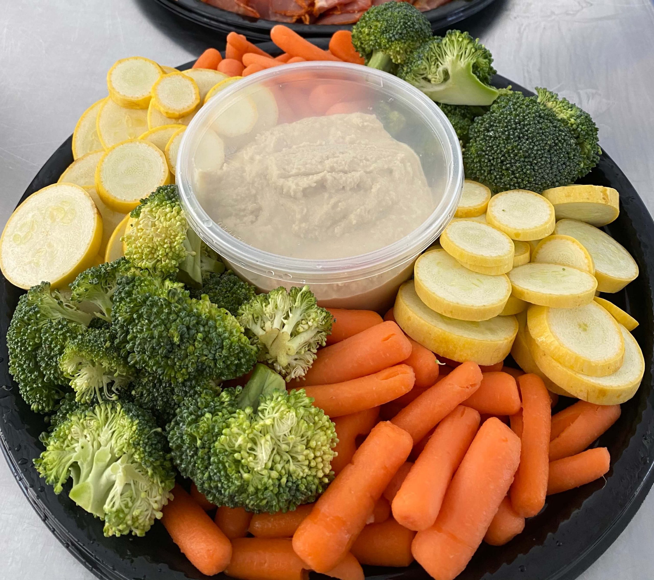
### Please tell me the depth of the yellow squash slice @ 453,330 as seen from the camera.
0.319 meters.

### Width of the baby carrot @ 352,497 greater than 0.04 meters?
No.

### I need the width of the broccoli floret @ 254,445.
0.058 meters.

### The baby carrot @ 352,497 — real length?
0.057 meters.

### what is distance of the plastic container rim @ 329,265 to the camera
0.312 meters.

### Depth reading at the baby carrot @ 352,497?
0.283 meters.

